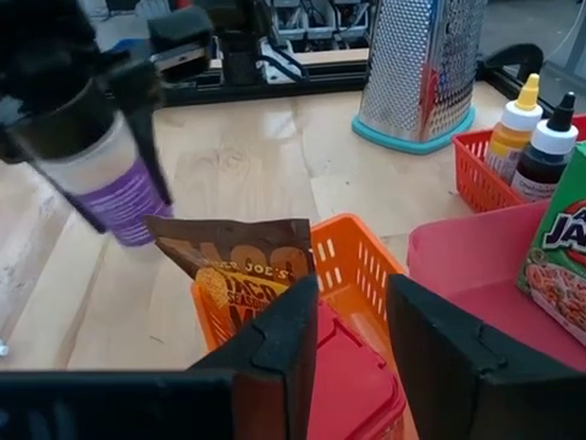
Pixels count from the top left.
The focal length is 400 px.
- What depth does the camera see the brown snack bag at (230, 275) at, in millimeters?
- The brown snack bag at (230, 275) sits about 191mm away.
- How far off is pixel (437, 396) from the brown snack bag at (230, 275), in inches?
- They're about 5.2in apart.
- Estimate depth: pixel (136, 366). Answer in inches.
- 10.3in.
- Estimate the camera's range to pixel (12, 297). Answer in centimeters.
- Approximately 31.1cm.
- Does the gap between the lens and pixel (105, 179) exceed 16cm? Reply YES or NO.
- YES
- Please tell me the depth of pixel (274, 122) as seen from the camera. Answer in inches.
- Its depth is about 20.2in.
